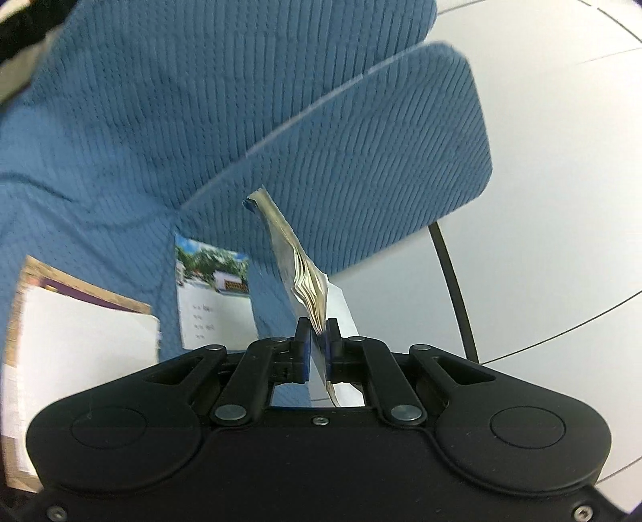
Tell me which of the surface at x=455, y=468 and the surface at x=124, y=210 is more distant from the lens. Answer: The surface at x=124, y=210.
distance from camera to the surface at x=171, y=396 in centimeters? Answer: ~6.1cm.
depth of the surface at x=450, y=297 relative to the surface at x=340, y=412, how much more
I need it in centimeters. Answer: ~55.2cm.
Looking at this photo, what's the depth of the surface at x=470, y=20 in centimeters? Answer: ~76.0cm.
